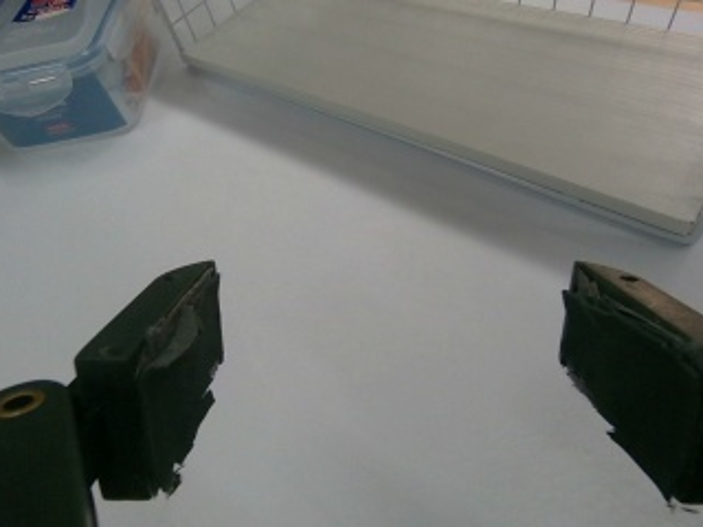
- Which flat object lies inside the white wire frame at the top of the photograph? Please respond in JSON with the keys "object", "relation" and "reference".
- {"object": "pale flat board", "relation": "in", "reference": "white wire frame"}
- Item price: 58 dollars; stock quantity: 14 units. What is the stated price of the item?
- 58 dollars
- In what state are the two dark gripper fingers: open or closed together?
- The two gripper fingers are open, with a wide gap between them.
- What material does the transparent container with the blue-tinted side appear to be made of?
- Clear plastic
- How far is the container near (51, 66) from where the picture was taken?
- 13 inches
